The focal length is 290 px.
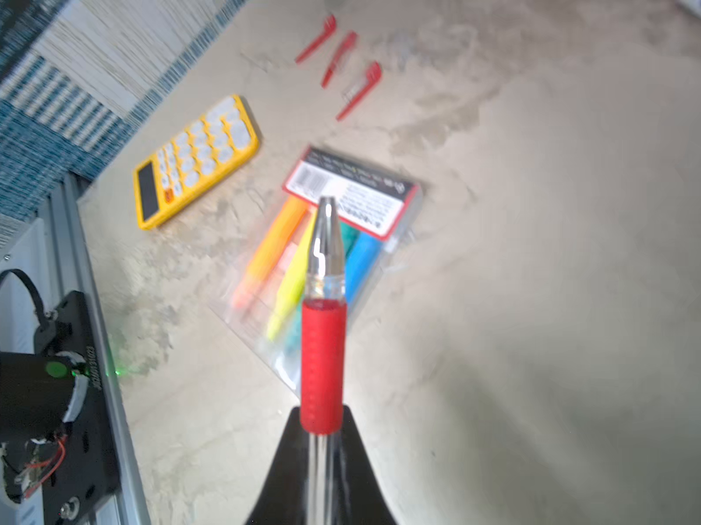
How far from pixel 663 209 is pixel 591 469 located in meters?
0.114

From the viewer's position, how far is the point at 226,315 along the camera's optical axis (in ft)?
0.653

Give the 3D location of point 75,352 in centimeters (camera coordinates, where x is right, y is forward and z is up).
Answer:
(-25.9, 25.4, -7.9)

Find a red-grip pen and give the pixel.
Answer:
[323, 362]

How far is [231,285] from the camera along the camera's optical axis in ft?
0.676

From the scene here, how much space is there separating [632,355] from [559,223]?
0.062 m

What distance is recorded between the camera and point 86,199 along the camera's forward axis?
348 millimetres

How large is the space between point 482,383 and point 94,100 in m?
0.533

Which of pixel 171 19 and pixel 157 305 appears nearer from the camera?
pixel 157 305

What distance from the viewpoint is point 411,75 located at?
22.7cm

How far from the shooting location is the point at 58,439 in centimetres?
21.8

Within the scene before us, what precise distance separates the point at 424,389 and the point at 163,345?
8.09 inches

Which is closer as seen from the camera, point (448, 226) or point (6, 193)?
point (448, 226)

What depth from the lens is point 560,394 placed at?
14.4 centimetres

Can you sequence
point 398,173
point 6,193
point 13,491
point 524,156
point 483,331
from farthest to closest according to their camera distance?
point 6,193
point 13,491
point 398,173
point 524,156
point 483,331

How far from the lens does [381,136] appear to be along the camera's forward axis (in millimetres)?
219

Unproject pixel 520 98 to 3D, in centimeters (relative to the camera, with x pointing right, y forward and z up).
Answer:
(10.3, 19.3, 9.5)

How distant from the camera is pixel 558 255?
161 mm
